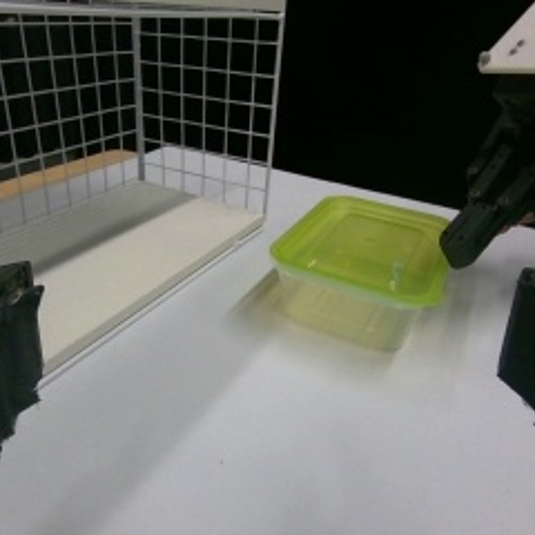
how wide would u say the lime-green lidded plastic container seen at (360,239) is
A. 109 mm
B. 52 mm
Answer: A
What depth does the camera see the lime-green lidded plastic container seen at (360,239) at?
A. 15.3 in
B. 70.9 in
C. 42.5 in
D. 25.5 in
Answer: A
